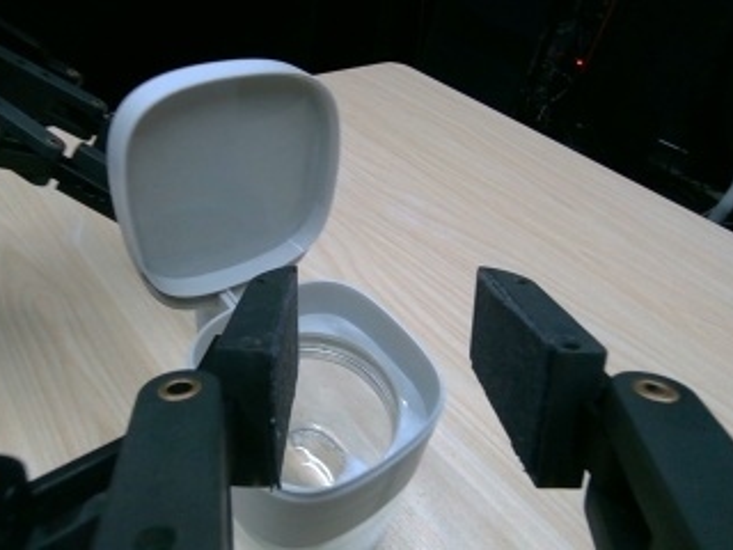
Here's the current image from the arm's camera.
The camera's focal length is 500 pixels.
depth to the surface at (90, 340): 0.27 meters
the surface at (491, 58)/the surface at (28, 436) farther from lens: The surface at (491, 58)
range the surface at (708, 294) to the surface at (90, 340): 0.44 meters
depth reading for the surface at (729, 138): 1.63 meters
